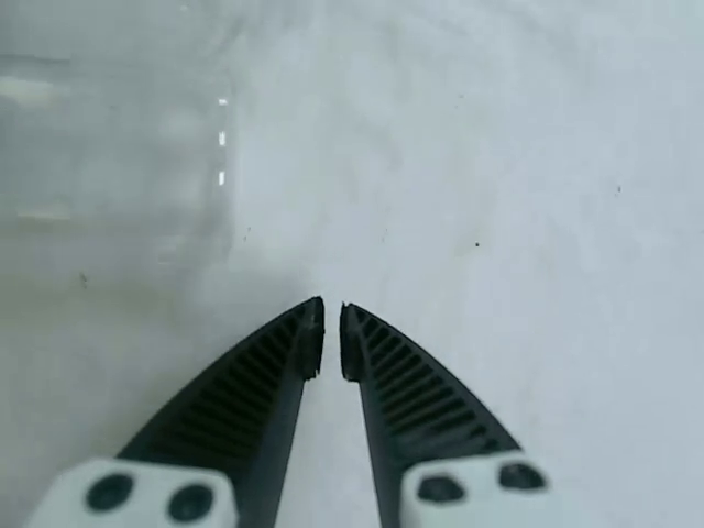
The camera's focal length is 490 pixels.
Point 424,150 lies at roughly 7.0 inches from the camera.
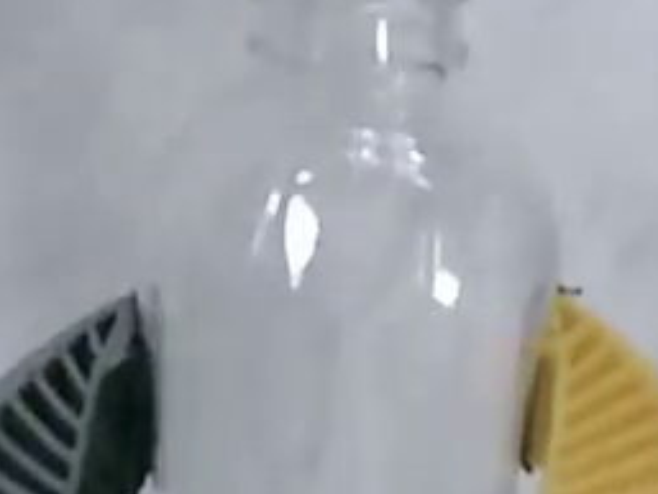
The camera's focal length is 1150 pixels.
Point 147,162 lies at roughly 6.6 inches from the camera.
